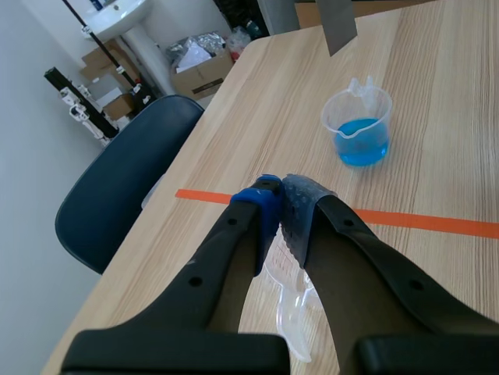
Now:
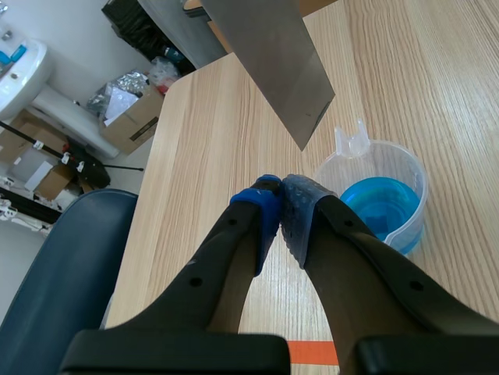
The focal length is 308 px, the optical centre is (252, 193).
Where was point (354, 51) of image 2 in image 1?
[392, 46]
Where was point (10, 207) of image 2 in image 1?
[85, 112]
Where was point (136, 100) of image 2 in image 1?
[209, 58]
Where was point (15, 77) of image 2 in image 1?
[117, 9]
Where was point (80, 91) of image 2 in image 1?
[164, 36]
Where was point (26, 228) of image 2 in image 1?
[90, 133]
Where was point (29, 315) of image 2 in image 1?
[113, 159]
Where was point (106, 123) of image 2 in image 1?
[177, 70]
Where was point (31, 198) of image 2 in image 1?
[100, 112]
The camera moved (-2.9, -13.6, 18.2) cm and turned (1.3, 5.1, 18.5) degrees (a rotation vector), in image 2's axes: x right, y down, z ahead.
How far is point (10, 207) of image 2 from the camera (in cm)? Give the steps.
In image 1: (85, 112)
Lens distortion: small
With the camera's turn undone = (85, 112) rotated by (-1.3, -5.1, -18.5) degrees = (31, 179)
Disparity in y = 179 - 207 = -28 px
Pixels from centre = 179 - 193 = -14 px
Depth = (focal length * move down - pixels from centre * move ahead) / disparity = (308 * (-13.6) - (-14) * 18.2) / (-28) = (-4188.8 - (-254.8)) / (-28) = -3934 / (-28) = 140.5 cm
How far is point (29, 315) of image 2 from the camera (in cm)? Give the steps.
In image 1: (113, 159)
Lens distortion: small
With the camera's turn undone = (113, 159) rotated by (-1.3, -5.1, -18.5) degrees = (76, 217)
Disparity in y = 217 - 315 = -98 px
Pixels from centre = 217 - 193 = 24 px
Depth = (focal length * move down - pixels from centre * move ahead) / disparity = (308 * (-13.6) - 24 * 18.2) / (-98) = (-4188.8 - 436.8) / (-98) = -4625.6 / (-98) = 47.2 cm
